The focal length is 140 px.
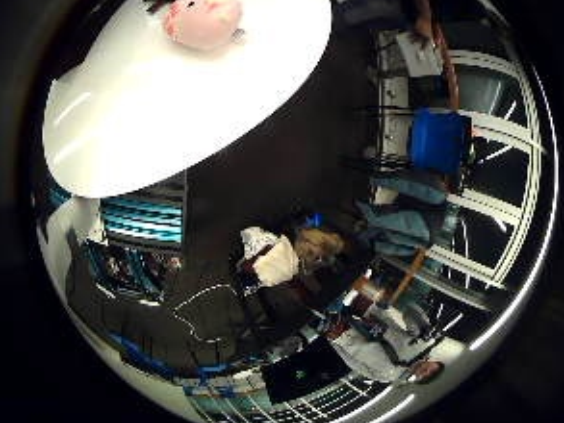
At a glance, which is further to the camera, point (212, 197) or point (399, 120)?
point (399, 120)

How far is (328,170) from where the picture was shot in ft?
4.488

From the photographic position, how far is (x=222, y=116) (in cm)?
21.4

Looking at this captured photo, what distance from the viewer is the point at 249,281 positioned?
1120 millimetres

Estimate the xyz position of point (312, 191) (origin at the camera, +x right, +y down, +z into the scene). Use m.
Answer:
(0.301, -0.192, 1.376)

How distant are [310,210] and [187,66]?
56.33 inches

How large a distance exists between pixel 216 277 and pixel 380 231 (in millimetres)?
1515

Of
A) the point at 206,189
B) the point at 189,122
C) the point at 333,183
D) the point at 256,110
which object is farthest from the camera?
the point at 333,183

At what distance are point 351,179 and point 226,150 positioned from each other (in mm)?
1447

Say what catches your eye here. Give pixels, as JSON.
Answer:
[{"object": "blue chair", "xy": [439, 141]}]

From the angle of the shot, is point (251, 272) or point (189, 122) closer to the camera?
point (189, 122)

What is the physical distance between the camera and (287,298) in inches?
63.52

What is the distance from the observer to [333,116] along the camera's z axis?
1.128 meters

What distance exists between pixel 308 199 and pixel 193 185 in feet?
3.295

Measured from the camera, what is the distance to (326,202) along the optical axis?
5.066 feet

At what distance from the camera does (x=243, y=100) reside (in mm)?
215

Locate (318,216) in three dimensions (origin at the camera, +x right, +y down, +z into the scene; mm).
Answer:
(268, 41, 1051)

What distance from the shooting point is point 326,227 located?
102.6 centimetres
